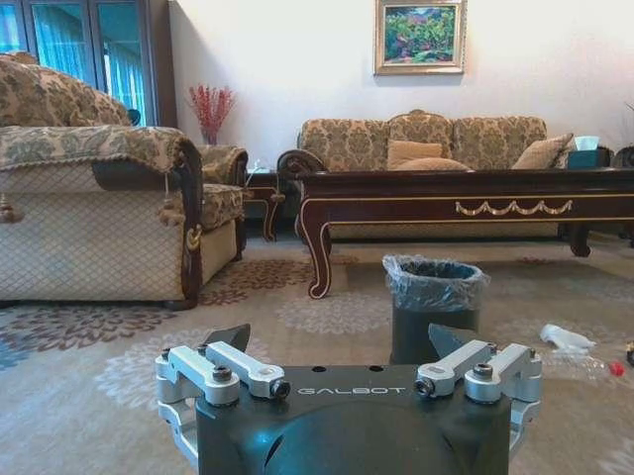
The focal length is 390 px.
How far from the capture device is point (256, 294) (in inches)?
66.57

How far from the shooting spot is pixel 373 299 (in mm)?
1589

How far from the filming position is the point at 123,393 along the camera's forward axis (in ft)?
3.04

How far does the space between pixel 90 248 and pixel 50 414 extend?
28.20 inches

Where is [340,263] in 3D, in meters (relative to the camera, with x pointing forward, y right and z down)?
(2.206, 0.123, 0.118)

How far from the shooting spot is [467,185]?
1.51m

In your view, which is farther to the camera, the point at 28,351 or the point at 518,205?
the point at 518,205

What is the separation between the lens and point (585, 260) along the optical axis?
85.85 inches

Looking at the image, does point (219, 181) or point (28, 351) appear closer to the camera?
point (28, 351)

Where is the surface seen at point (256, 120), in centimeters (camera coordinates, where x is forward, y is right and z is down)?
(355.9, -57.0, -112.3)

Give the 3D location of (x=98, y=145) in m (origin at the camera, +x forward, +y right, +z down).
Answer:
(1.221, -0.693, -0.306)

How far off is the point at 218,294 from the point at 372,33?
285.0 centimetres

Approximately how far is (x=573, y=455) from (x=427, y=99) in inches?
130.01

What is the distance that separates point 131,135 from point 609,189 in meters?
1.75

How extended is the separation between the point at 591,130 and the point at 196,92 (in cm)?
349.6

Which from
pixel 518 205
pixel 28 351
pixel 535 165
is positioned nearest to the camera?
pixel 28 351

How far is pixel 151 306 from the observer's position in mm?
1536

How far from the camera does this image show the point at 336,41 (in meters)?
3.43

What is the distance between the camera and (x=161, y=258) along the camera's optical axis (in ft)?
4.64

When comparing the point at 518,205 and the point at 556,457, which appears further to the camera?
the point at 518,205

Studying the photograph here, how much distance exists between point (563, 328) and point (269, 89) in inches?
120.57

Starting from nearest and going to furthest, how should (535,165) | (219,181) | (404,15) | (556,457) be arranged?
(556,457)
(219,181)
(535,165)
(404,15)

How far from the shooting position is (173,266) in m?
1.42
